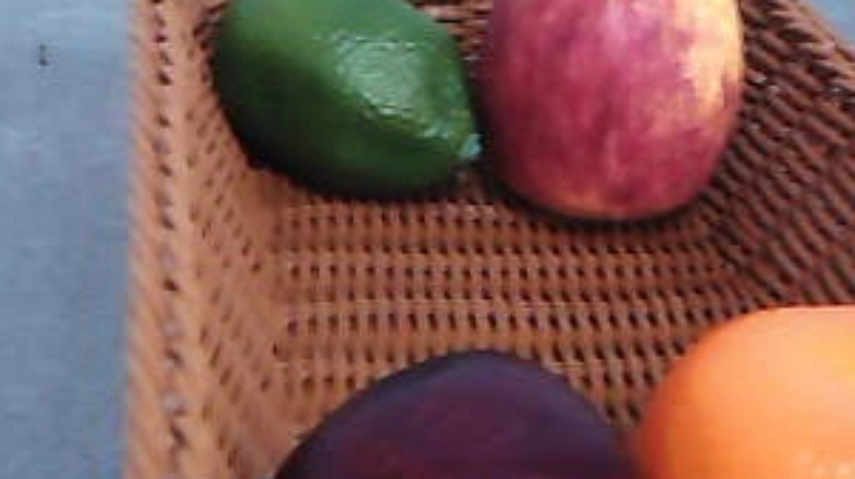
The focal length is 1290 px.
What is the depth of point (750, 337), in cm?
24.6
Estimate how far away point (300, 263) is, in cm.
34.7
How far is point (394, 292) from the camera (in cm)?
34.0
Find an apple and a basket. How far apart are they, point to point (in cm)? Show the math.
Apple: at (611, 72), depth ≈ 33.1 cm
Basket: at (280, 295), depth ≈ 33.6 cm
Difference in the image plane ≈ 10.2 cm
Depth difference = 33.6 - 33.1 = 0.5 cm
Total distance = √(difference in the image plane² + depth difference²) = √(10.2² + 0.5²) = 10.2 cm
